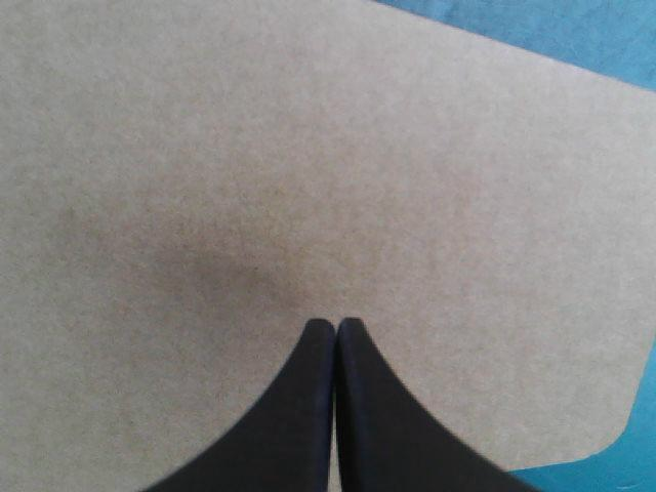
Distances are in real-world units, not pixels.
The vector from the spot at (534, 446) to the spot at (233, 189) has a length of 14.2 cm.
From where the picture was taken, the spot at (296, 337) is about 16.8 cm away.
Of the spot at (233, 189) and the spot at (549, 399), the shallower in depth is the spot at (233, 189).
A string stretched from the spot at (70, 45) to the spot at (296, 337) would measure 10.7 cm.
From the viewpoint of this photo, the spot at (534, 446) is 18.5 cm away.
From the viewpoint of this photo, the spot at (70, 45) is 12.9 cm away.
